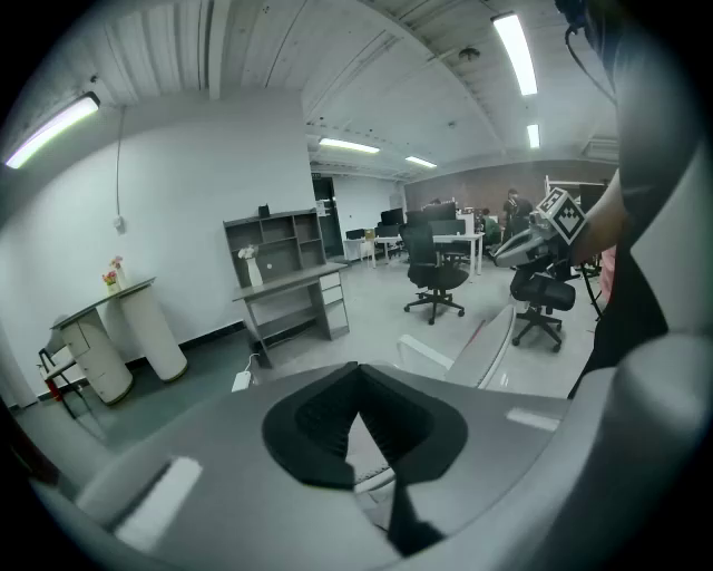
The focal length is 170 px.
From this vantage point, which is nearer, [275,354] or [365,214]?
[275,354]

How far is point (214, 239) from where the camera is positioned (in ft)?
4.131

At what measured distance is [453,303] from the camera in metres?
1.796

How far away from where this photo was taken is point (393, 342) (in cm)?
153.5

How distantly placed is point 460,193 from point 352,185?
3.590 meters

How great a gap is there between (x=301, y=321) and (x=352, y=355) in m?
0.614

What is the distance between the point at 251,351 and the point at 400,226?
1939 millimetres

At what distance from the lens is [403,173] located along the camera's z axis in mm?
5255

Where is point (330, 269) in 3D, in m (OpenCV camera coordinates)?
(-0.250, -0.142, 1.579)

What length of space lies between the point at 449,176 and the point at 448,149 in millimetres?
1291

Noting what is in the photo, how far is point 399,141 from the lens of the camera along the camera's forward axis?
3.153m

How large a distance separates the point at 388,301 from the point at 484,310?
1269 millimetres

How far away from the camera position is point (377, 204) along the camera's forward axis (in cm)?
556.4

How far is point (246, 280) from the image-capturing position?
139.2cm

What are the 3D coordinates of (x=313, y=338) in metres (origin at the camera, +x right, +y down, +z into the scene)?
(-0.477, 0.602, 1.783)

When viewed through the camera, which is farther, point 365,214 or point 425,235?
point 365,214

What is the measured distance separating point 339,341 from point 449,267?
156.2cm

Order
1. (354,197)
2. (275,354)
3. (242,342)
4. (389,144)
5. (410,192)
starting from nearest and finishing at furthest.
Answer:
(242,342) < (275,354) < (389,144) < (354,197) < (410,192)

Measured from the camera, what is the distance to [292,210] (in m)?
1.652

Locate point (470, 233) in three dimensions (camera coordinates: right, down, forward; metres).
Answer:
(1.865, -0.830, 2.382)

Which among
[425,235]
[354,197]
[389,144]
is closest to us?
[425,235]

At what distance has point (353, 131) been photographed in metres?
2.594
